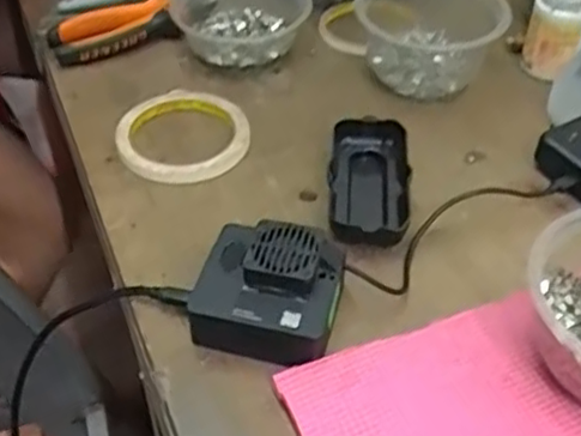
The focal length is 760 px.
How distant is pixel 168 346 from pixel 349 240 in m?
0.133

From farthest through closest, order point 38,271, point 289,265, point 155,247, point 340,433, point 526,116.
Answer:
point 38,271, point 526,116, point 155,247, point 289,265, point 340,433

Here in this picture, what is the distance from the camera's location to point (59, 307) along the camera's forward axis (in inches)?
40.27

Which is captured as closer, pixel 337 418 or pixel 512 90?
pixel 337 418

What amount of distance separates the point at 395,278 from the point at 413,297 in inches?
0.73

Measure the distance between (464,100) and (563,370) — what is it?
284 mm

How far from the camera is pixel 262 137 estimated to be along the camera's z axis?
566 millimetres

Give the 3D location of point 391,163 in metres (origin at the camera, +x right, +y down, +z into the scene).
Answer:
(0.071, -0.038, 0.539)

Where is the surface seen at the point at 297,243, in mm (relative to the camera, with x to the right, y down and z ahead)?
(4, 15, 433)

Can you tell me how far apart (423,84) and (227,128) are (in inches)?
6.49

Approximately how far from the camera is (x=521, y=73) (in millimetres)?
630

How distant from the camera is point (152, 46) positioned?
25.33 inches

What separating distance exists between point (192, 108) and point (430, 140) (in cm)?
18.1

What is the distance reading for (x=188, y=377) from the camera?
42.8 cm

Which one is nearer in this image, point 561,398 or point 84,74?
point 561,398

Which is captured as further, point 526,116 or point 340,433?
point 526,116

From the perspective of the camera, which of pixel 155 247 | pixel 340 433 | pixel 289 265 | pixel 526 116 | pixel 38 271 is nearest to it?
pixel 340 433

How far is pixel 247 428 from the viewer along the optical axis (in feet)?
1.322

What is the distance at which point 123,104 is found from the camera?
1.887 feet

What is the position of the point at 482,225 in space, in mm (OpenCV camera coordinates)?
(126, 5, 507)

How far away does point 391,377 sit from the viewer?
1.341ft

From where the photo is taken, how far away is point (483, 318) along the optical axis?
1.442 ft

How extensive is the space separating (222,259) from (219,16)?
297 mm
